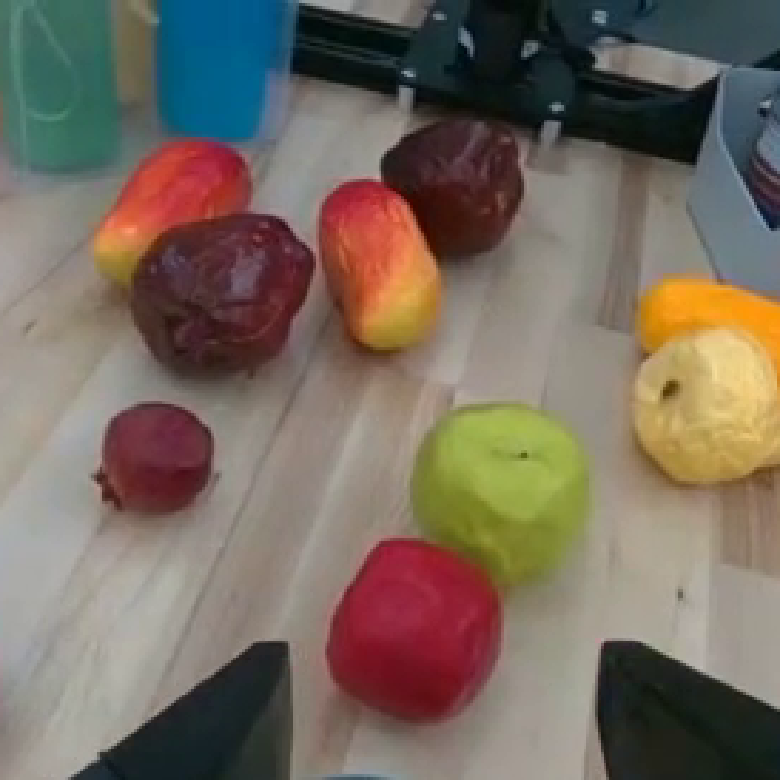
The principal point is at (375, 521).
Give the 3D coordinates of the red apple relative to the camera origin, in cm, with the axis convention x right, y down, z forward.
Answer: 1.4, 3.7, 32.2
